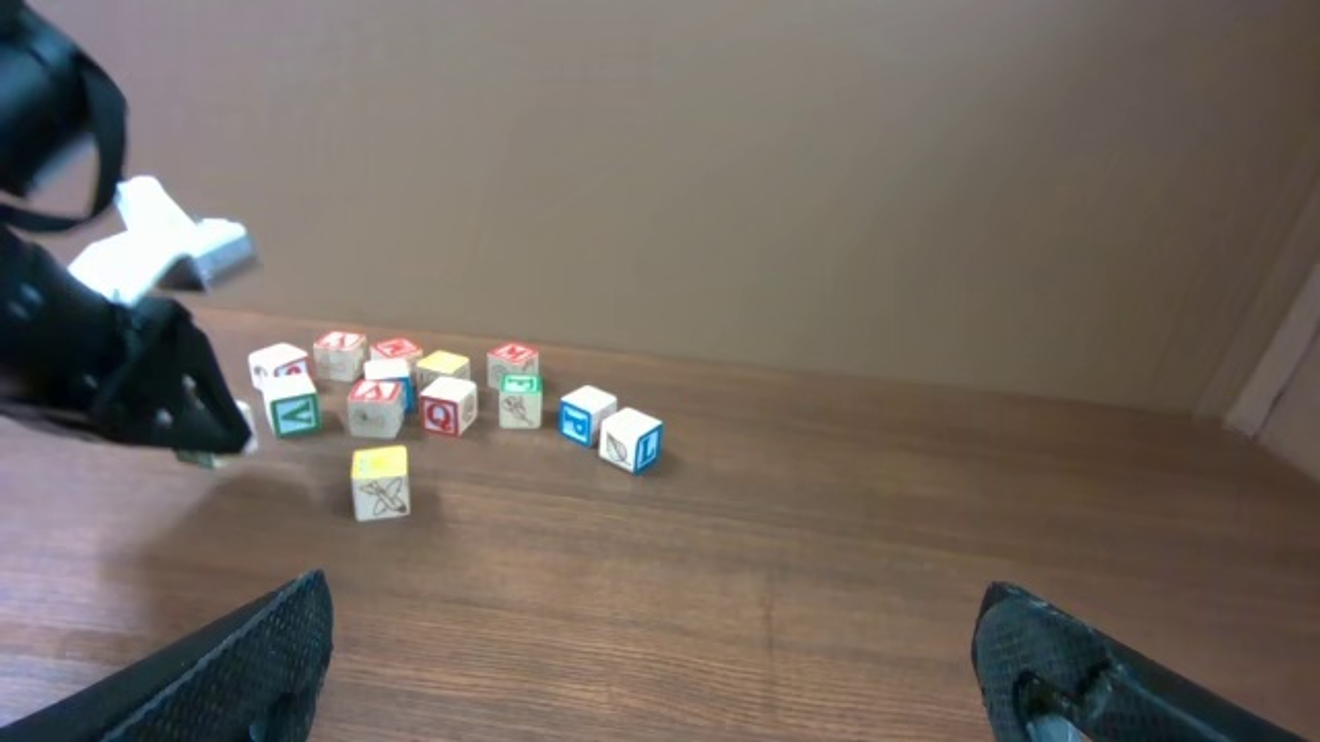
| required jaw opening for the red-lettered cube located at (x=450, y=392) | 37 millimetres |
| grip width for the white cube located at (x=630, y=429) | 44 millimetres |
